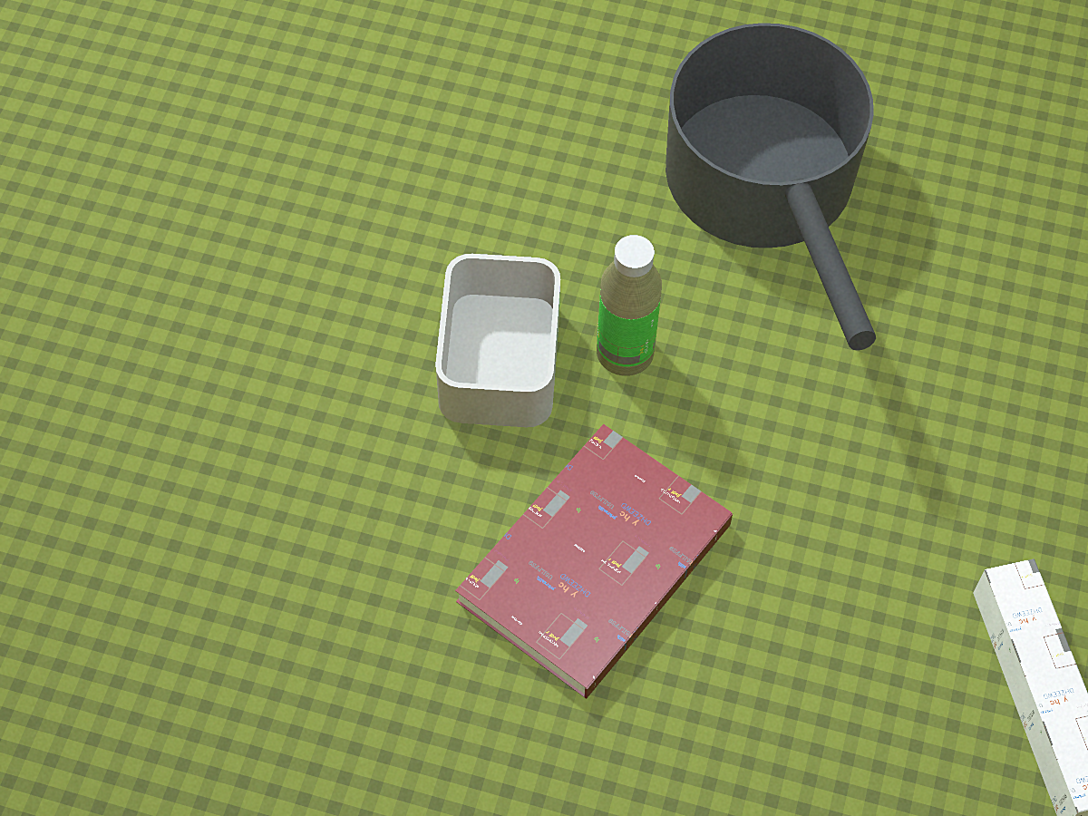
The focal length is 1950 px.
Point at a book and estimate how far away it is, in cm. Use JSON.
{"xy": [594, 559], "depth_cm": 150.0}
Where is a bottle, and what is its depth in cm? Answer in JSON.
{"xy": [629, 308], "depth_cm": 151.6}
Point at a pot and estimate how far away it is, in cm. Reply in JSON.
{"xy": [772, 133], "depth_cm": 172.4}
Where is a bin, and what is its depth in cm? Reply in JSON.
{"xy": [498, 340], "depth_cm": 161.8}
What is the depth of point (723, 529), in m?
1.525
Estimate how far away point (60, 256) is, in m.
1.657
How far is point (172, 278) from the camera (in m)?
1.647
